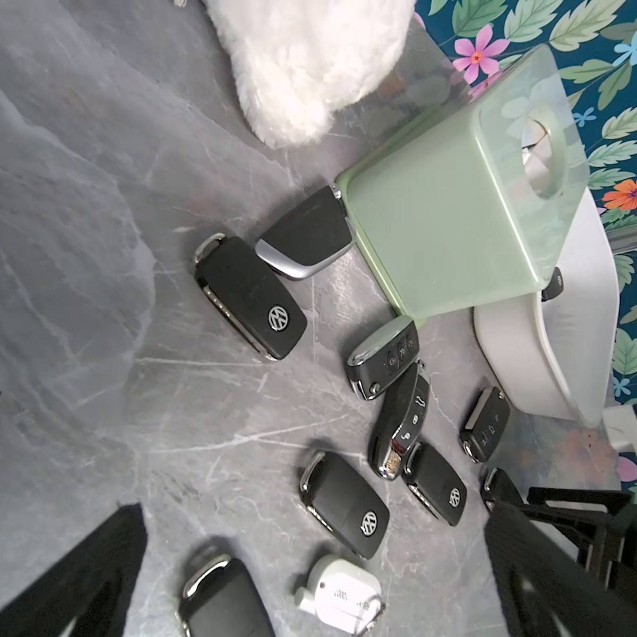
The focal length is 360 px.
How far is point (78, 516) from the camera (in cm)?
14.0
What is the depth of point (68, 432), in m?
0.14
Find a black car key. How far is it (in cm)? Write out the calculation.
Position in the image: (235, 277)
Endpoints: (202, 243), (295, 344)
Apparent size = √((295 − 202)² + (344 − 243)²) = 137 px
Actual size ≈ 6.8 cm
Distance = focal length × actual size ÷ apparent size = 360 × 6.8 ÷ 137 = 17.9 cm
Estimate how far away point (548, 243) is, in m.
0.22
